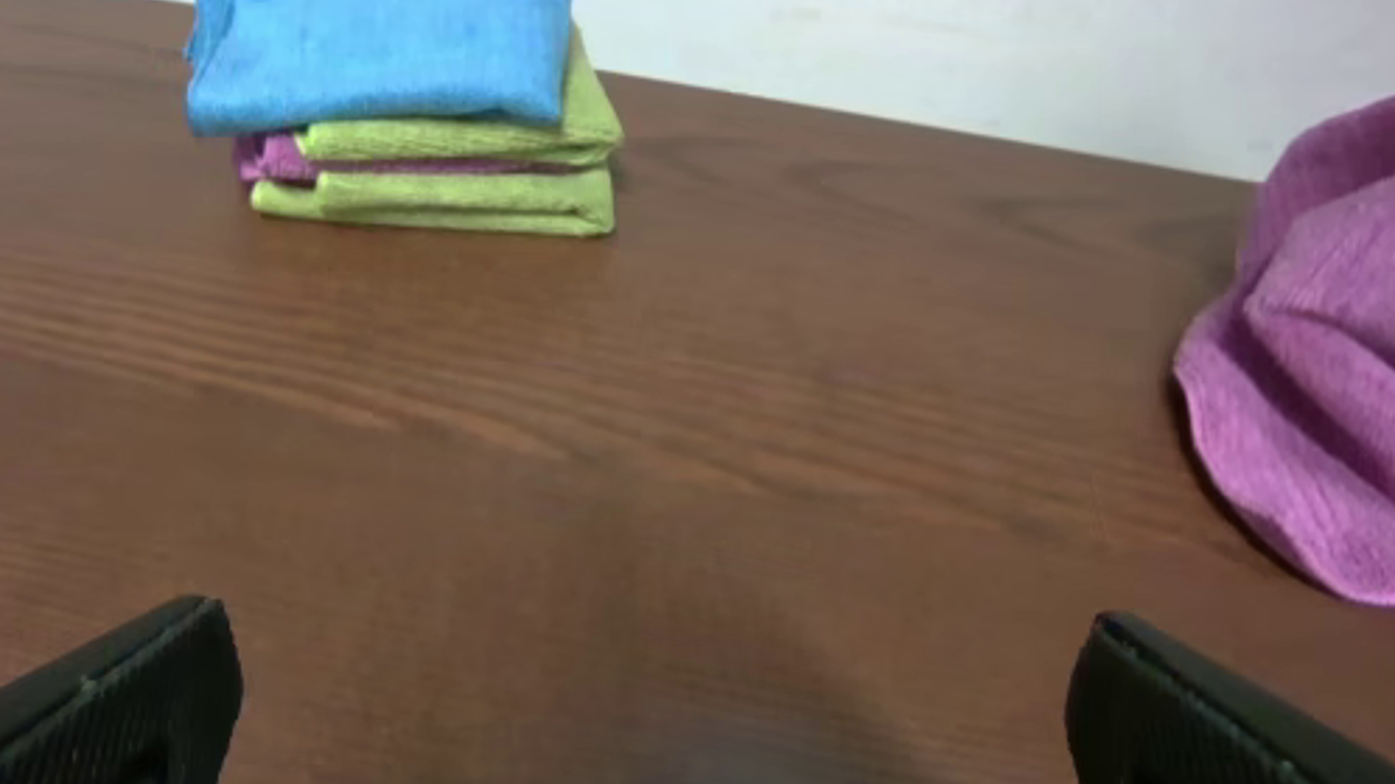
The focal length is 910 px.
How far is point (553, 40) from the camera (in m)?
0.42
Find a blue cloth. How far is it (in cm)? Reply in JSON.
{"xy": [407, 32], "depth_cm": 40.8}
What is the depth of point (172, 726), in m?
0.08
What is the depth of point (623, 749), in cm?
24.8
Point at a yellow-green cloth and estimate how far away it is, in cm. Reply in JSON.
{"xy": [508, 203], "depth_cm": 42.9}
